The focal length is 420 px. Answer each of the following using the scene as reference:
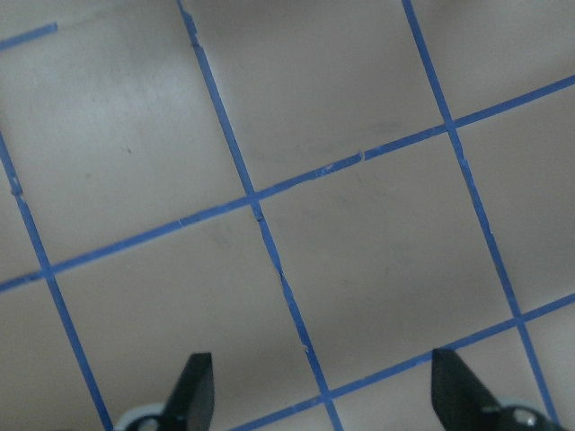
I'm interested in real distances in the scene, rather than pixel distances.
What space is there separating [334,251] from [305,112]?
0.161 meters

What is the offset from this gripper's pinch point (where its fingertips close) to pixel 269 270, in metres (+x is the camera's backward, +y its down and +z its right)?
(-0.310, 0.006, -0.038)

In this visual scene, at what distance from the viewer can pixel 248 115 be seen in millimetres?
467

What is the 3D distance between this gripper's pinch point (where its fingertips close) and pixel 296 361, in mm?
332

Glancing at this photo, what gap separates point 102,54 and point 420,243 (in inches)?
16.35

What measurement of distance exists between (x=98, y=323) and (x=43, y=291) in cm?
7.0

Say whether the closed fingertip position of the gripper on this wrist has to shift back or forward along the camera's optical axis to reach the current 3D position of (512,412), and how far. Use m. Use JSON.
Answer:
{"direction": "back", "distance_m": 0.054}

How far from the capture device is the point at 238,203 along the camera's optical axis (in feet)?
1.535

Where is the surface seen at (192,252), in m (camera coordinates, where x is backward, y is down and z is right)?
(-0.466, 0.045, -0.112)

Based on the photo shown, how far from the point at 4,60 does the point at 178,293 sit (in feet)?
1.050

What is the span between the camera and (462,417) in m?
0.122

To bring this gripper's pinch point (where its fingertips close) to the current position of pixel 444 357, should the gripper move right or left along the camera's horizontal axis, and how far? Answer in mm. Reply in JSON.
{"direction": "right", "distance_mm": 40}

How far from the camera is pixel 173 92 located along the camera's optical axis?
46.3cm

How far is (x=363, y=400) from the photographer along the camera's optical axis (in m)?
0.476

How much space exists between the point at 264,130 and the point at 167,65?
0.130m

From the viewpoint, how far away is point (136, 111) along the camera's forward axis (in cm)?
46.1

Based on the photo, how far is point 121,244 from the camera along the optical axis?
463 millimetres

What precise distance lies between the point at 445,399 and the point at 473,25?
1.528ft

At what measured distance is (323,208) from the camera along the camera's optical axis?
0.472 meters

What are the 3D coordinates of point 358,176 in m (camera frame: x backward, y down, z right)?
(-0.473, -0.041, 0.075)

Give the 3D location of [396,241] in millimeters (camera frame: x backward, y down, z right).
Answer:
(-476, 32, 119)

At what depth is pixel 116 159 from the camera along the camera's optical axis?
1.514 feet
